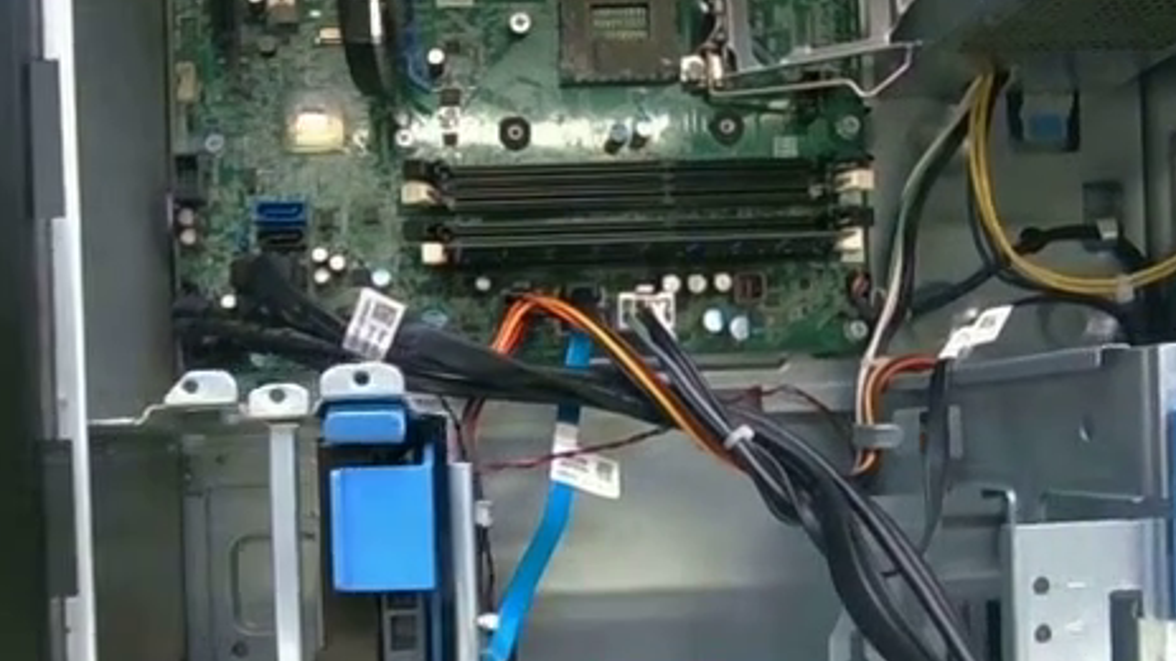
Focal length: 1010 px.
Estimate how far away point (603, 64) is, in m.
0.354
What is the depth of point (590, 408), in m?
0.305
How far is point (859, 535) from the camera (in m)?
0.272
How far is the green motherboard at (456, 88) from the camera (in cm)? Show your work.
Real size ~ 23.6 cm
Edges: (173, 88), (847, 88)
Apparent size = 847 - 173 = 674 px
Distance = focal length * real size / apparent size = 1010 * 23.6 / 674 = 35.4 cm
